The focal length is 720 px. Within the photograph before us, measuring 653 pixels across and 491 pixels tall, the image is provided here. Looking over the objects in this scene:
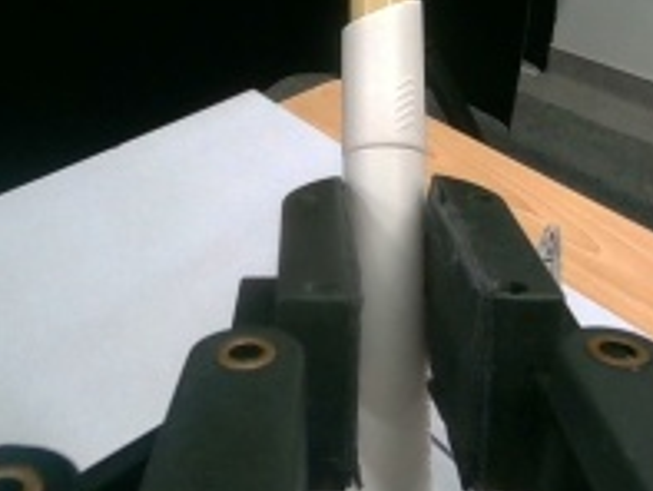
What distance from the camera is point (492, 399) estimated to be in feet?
0.241

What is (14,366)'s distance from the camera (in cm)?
37.3

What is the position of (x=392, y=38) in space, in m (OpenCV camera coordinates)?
(0.008, -0.027, 0.091)

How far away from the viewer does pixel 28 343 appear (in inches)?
15.20

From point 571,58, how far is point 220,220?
1.594 metres

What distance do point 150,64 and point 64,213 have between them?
0.560m

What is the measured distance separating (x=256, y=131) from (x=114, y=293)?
0.182m

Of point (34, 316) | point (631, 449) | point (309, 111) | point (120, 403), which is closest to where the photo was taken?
point (631, 449)

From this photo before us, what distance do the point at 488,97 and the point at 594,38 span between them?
521 mm

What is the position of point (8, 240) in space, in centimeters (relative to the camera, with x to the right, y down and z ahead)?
(-19.9, -0.3, 45.0)

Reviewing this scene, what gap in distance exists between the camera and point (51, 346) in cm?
38.3

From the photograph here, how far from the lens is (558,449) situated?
0.070 m

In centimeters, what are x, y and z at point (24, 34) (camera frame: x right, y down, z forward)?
(-34.8, -24.3, 81.4)

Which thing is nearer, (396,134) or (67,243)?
(396,134)

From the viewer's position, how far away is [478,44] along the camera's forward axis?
136.8 cm

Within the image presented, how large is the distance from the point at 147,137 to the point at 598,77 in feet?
4.988

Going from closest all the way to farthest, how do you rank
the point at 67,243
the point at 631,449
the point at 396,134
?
the point at 631,449 < the point at 396,134 < the point at 67,243

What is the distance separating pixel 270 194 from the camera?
475 mm

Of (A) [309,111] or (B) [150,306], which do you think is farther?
(A) [309,111]

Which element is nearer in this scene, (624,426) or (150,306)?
(624,426)

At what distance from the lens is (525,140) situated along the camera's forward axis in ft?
5.412

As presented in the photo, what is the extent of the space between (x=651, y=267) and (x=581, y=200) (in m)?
0.070

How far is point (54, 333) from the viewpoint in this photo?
1.282ft
